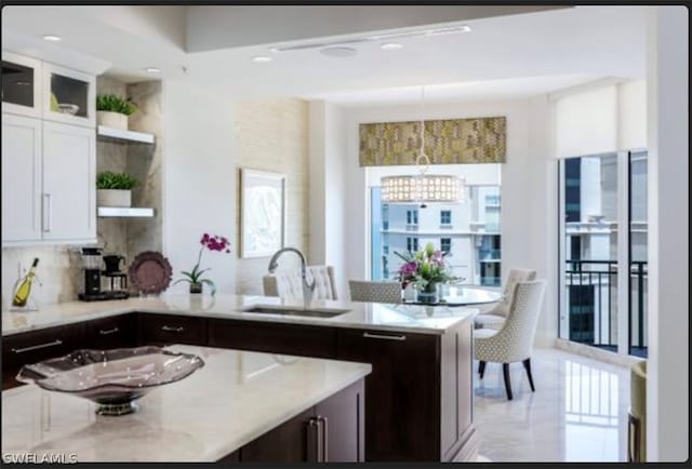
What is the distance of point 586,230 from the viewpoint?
7133mm

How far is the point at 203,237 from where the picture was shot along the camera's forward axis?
210 inches

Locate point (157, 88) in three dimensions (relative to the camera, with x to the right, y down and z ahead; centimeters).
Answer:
(-150, -117, 502)

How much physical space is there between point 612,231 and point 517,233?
110cm

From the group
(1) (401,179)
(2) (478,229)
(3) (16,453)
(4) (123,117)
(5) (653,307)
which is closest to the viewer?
(3) (16,453)

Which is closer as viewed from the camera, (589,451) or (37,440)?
(37,440)

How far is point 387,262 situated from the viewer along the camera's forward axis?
8.34 metres

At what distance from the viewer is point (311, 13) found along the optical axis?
3770mm

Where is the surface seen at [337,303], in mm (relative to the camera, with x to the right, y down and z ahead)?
(-54, 454, 4168)

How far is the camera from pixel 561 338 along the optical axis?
24.0ft

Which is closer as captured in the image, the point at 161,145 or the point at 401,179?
the point at 161,145

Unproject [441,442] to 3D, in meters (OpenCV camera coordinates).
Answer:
(0.50, 1.09, 3.31)

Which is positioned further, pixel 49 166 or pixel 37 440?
pixel 49 166

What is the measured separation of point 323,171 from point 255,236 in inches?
58.1

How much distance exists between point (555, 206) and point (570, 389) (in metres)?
2.50

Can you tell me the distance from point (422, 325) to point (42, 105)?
8.90ft

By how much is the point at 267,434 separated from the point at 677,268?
4.52ft

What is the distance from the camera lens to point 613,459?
12.8ft

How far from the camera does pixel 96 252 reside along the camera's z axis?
4.64 meters

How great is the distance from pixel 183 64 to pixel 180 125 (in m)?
0.85

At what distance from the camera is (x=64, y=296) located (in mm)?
4559

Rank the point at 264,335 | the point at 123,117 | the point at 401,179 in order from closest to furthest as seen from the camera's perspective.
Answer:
the point at 264,335 → the point at 123,117 → the point at 401,179

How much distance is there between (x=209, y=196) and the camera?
558 cm
